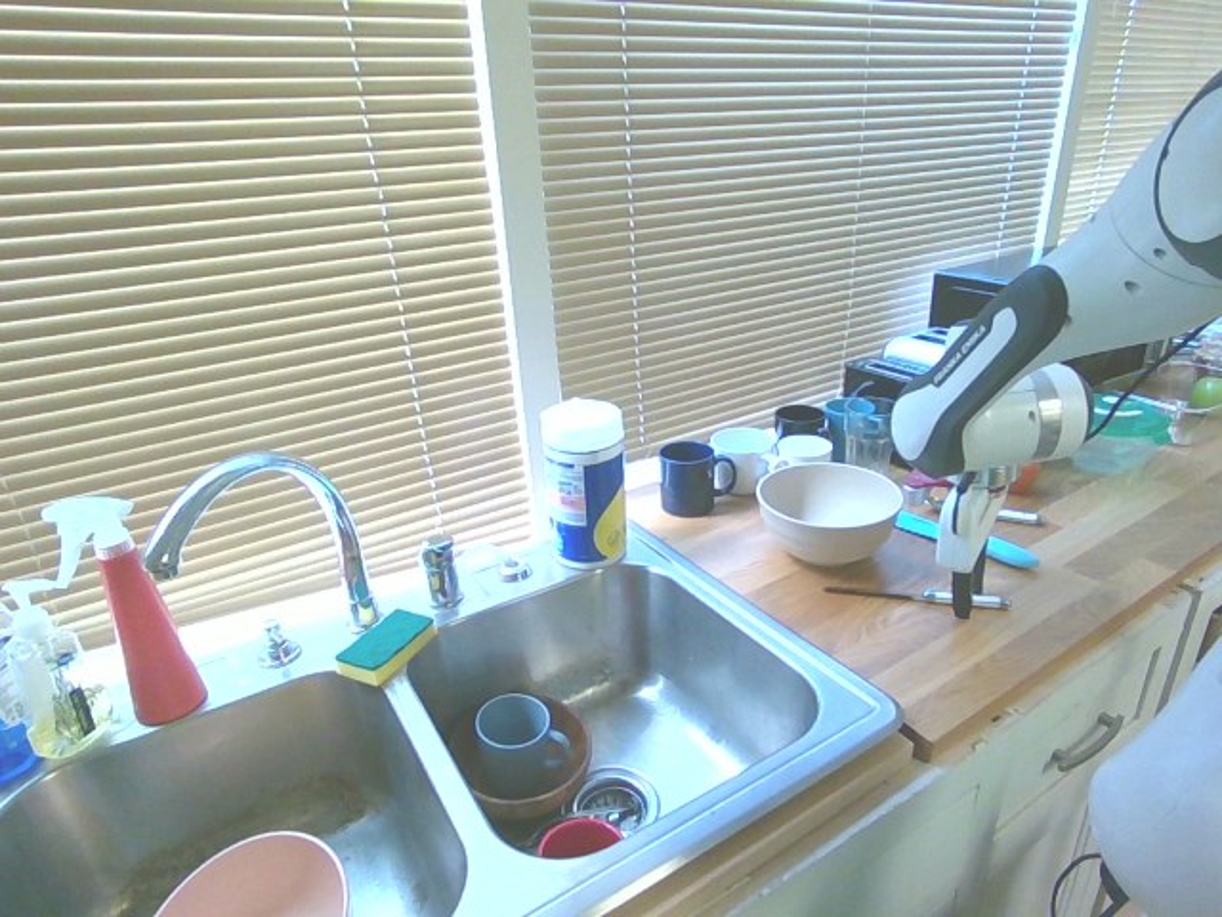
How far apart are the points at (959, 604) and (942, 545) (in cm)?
11.8
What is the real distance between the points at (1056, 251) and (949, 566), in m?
0.361
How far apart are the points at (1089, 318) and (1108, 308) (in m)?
0.013
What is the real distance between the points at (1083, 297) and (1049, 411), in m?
0.180
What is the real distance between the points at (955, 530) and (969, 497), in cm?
4.3
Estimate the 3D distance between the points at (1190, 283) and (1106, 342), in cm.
6.9
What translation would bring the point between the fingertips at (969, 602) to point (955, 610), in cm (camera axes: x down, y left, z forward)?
0.3, 3.0, -3.1
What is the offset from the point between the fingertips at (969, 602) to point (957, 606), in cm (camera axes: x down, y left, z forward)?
-0.2, 3.0, -3.6
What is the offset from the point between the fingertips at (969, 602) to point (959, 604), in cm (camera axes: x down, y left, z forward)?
-0.5, 2.9, -3.9
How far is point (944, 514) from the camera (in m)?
0.784
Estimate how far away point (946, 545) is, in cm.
78.8
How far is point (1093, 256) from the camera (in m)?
0.517
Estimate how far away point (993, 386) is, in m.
0.602
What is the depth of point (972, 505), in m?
0.776
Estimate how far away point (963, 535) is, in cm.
77.5
